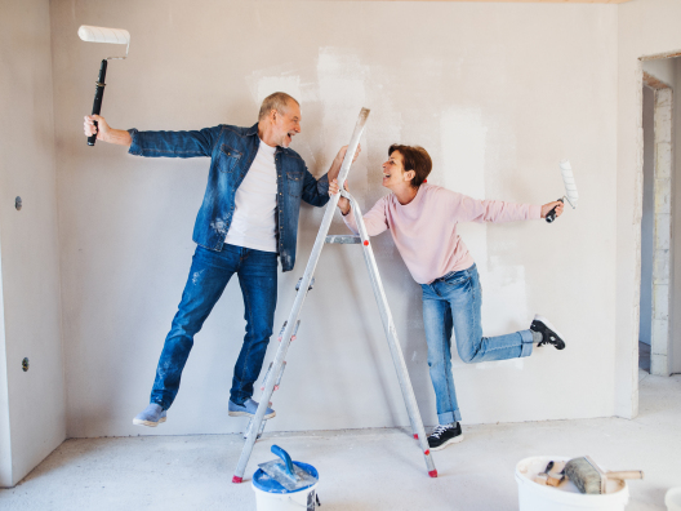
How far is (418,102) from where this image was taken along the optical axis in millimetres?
2561

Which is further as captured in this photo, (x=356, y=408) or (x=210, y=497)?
(x=356, y=408)

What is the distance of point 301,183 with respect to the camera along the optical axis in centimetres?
238

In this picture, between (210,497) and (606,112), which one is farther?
(606,112)

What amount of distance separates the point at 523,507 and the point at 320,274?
1.39m

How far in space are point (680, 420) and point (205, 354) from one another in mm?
2556

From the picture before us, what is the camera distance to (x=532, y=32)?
2611mm

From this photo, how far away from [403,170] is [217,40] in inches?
45.3

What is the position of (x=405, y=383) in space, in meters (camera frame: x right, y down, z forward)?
(0.27, 0.54, 2.05)

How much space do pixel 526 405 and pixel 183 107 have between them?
2.41 metres

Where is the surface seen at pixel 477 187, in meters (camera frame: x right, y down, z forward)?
(0.73, -0.36, 2.62)

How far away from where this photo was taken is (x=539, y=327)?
8.36ft

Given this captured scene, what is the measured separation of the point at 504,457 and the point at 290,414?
3.49 ft

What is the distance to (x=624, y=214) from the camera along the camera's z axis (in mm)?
2677

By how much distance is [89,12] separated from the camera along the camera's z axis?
2388mm

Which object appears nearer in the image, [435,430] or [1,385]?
[1,385]

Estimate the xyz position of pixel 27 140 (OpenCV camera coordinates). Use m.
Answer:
(-1.41, -0.52, 2.16)

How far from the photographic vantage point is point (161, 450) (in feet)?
7.66

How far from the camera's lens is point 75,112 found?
2.41 metres

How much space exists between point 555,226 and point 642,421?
1142mm

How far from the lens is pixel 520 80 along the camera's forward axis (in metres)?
2.61
